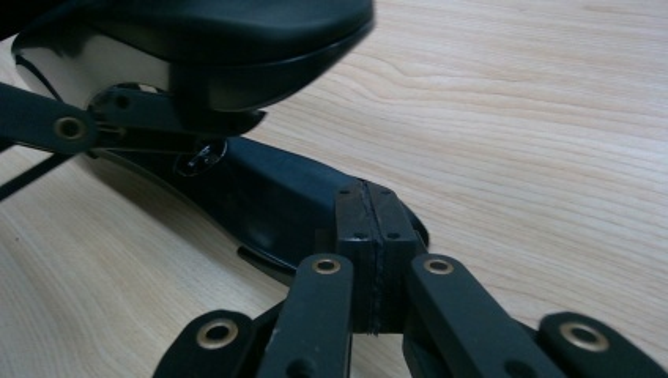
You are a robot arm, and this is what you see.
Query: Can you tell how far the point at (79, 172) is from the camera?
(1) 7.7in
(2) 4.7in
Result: (1) 7.7in
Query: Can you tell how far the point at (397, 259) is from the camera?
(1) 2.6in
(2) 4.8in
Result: (1) 2.6in
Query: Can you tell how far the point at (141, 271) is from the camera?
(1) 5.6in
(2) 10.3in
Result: (1) 5.6in
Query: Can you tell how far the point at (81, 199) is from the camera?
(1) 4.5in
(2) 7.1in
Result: (2) 7.1in
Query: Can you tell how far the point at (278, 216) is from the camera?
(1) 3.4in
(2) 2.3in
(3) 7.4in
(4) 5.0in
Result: (4) 5.0in
